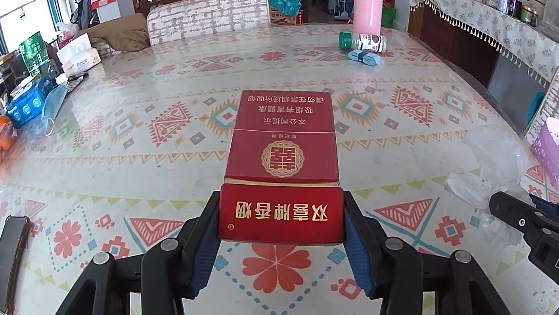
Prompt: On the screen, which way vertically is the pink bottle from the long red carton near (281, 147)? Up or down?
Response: up

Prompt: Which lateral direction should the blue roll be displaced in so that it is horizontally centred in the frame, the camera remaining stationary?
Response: left

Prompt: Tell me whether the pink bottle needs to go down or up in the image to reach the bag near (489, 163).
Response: down

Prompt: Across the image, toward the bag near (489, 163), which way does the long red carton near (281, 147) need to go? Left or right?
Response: right

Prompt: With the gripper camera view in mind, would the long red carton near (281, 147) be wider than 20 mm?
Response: yes

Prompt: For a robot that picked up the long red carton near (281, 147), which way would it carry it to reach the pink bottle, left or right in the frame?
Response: right

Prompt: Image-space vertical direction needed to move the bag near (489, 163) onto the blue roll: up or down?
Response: up

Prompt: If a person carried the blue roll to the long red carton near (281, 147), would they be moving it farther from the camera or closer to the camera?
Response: closer

